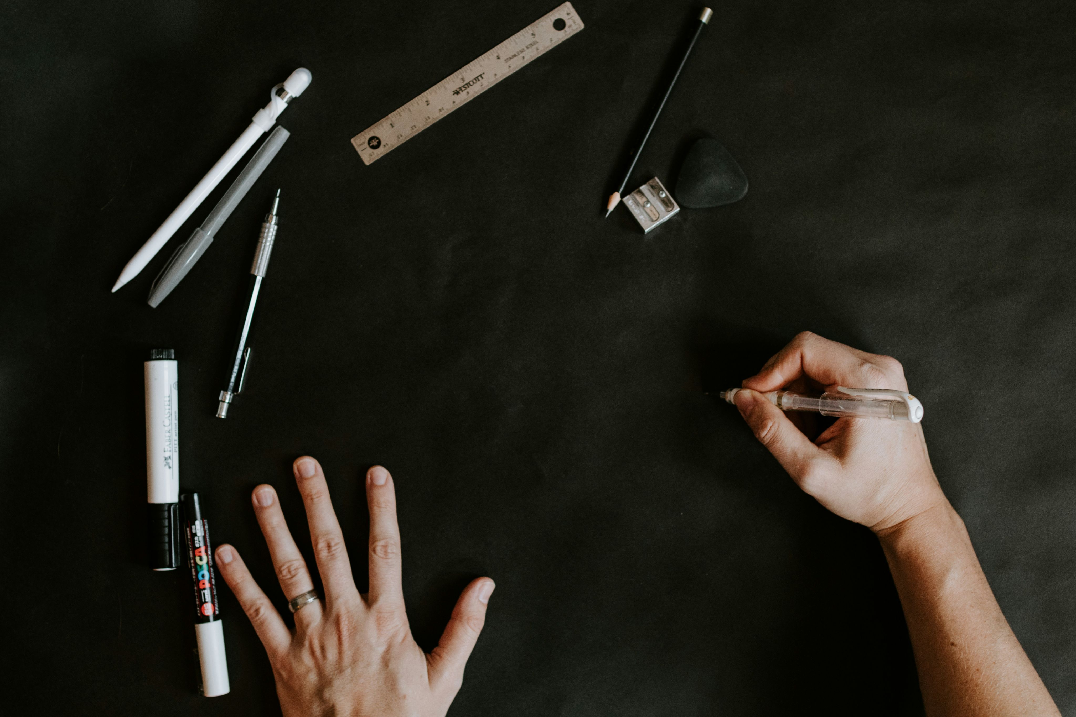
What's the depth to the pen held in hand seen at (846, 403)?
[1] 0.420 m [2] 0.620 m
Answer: 1
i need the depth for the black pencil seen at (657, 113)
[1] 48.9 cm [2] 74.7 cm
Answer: 1
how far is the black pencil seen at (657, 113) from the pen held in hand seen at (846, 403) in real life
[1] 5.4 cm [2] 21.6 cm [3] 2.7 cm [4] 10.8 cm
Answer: 2
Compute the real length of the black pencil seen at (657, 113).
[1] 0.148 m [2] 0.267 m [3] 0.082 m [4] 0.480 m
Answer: 1
